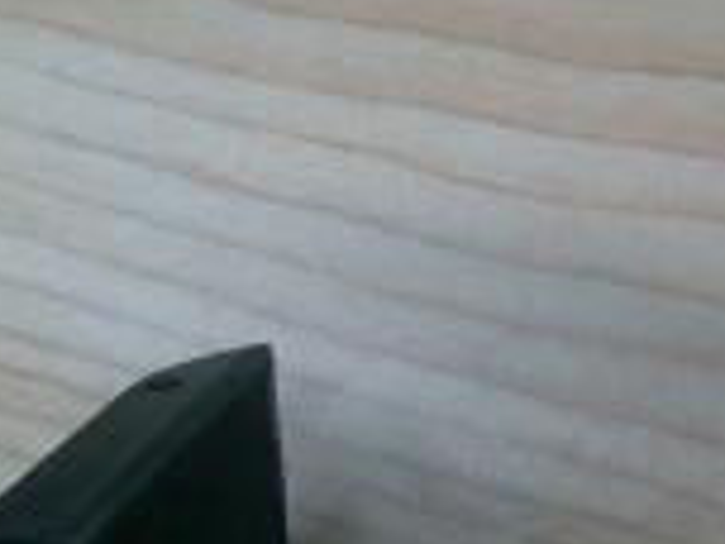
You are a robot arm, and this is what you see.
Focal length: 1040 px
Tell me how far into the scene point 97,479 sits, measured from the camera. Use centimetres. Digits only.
7.3
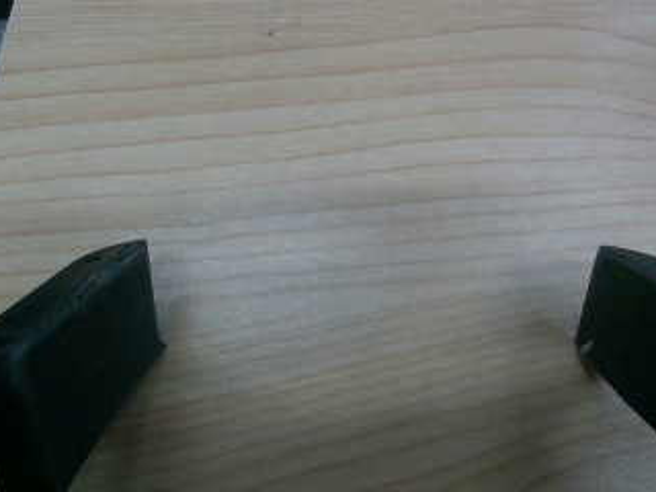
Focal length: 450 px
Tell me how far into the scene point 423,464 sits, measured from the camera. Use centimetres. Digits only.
8.9
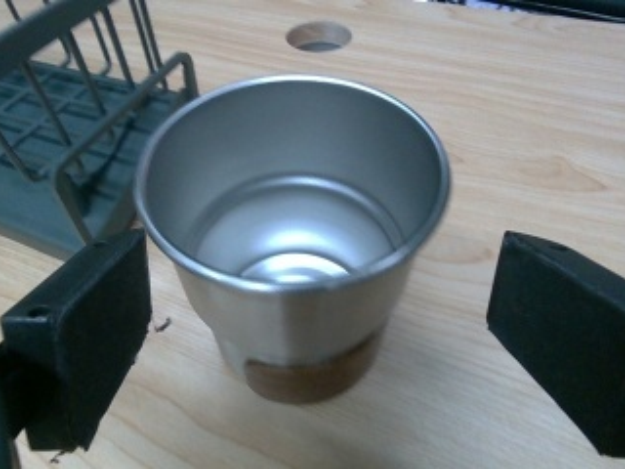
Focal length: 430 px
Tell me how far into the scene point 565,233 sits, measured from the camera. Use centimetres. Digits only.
20.2
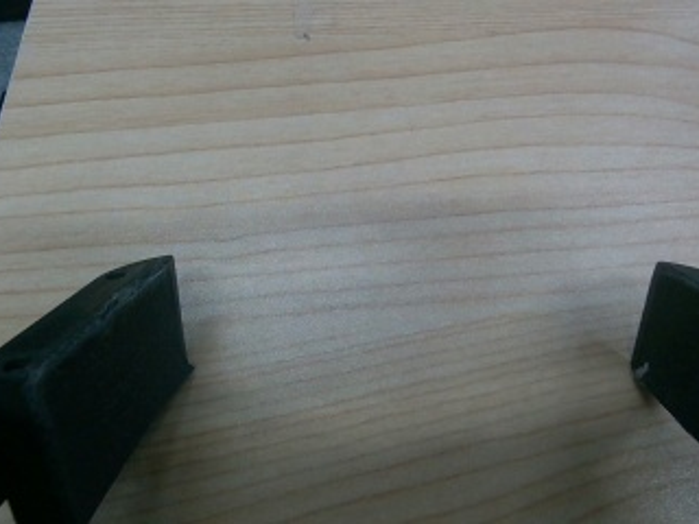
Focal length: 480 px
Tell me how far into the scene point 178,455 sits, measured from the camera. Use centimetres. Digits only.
9.3
